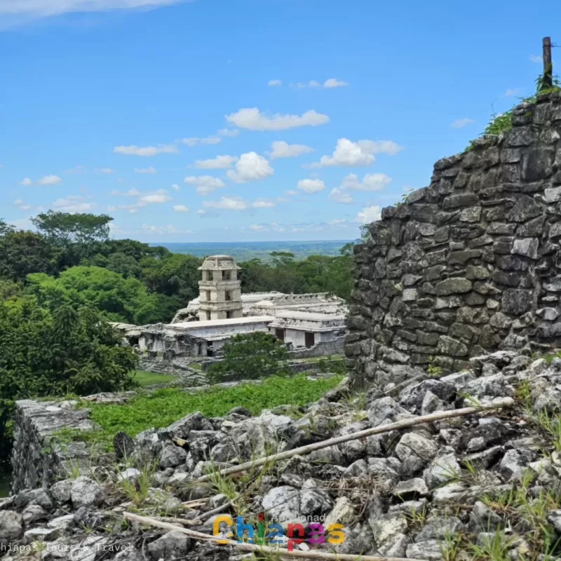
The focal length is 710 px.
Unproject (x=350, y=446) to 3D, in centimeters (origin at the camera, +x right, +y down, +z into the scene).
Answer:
(36, 86, 367)

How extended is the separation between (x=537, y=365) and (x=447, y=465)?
1479 millimetres

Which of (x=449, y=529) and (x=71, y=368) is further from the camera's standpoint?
(x=71, y=368)

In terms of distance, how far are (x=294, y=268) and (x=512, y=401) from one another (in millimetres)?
65194

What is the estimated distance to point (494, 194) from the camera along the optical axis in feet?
18.7

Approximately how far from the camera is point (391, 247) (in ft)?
21.5

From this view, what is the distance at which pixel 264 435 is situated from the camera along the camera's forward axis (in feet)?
13.4

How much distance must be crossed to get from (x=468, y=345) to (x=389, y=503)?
115 inches

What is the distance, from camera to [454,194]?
19.5 feet

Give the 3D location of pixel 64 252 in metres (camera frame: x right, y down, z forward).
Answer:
(-21.36, -2.80, 69.88)

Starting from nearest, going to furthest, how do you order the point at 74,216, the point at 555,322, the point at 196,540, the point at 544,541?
the point at 544,541, the point at 196,540, the point at 555,322, the point at 74,216

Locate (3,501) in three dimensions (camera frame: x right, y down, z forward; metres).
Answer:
(-1.62, 1.28, 4.12)

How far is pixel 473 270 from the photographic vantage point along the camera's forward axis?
19.0 ft

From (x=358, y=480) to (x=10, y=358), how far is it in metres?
15.3

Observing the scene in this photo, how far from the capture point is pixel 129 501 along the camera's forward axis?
3.67 meters

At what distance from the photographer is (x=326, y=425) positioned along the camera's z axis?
4.15 meters

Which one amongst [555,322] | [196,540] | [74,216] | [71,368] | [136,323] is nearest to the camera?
[196,540]

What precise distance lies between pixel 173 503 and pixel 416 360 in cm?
337

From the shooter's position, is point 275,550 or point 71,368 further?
point 71,368

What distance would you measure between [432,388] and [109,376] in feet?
44.4

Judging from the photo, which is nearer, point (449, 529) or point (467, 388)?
point (449, 529)

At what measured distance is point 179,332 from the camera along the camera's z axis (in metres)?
37.1

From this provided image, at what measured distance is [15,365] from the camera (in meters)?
16.9
